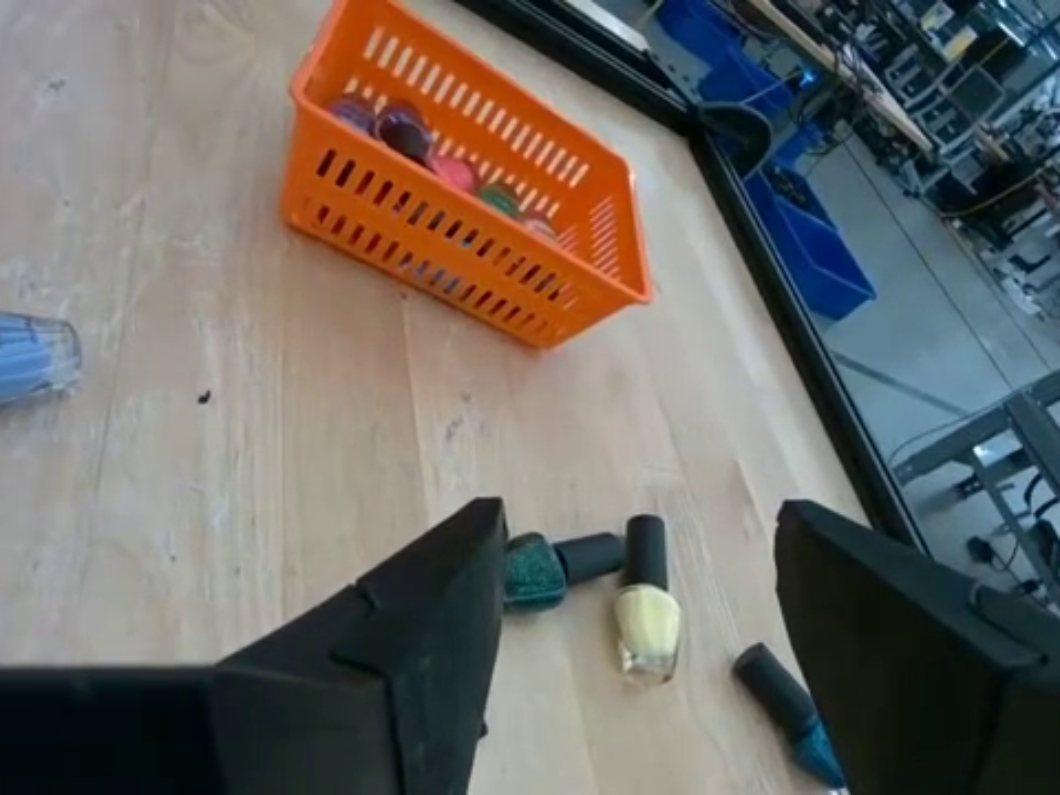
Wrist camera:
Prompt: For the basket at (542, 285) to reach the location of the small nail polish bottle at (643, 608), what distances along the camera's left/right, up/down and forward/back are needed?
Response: right by 1.5 in / down by 4.7 in / back by 1.4 in

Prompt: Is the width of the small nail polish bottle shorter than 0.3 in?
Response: no

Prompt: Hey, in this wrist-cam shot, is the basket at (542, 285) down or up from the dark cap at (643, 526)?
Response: up

